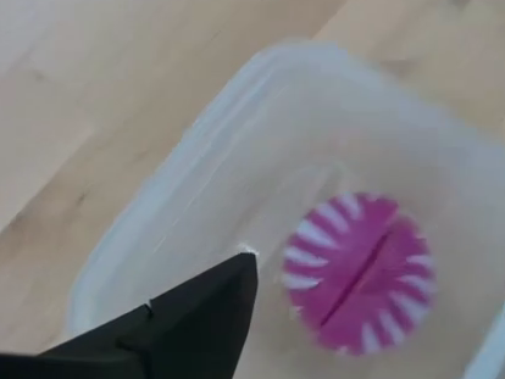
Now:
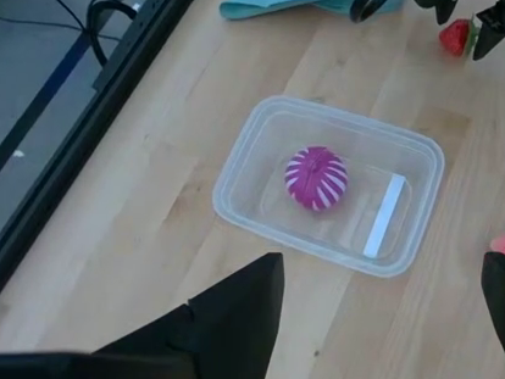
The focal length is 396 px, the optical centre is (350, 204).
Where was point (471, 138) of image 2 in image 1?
out of view
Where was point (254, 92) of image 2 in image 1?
[259, 8]
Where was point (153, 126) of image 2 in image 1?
[10, 17]
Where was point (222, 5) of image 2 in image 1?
out of view
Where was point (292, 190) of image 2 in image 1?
[297, 302]
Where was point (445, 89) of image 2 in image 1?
out of view
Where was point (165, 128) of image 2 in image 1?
[38, 32]
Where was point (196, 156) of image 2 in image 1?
[95, 120]
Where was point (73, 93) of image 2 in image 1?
out of view
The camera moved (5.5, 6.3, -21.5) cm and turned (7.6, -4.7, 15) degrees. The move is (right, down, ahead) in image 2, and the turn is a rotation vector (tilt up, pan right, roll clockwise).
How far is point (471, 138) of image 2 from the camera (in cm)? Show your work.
In image 1: out of view, so can't triangulate
Depth by eye ≈ 37.8 cm
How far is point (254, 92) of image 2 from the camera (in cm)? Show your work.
In image 1: (259, 8)
Lens distortion: small
Corrected for the turn = (259, 8) rotated by (-7.6, 4.7, -15) degrees = (258, 96)
Disparity in x = 258 − 254 = 4 px, too small to triangulate
Depth by eye ≈ 41.5 cm
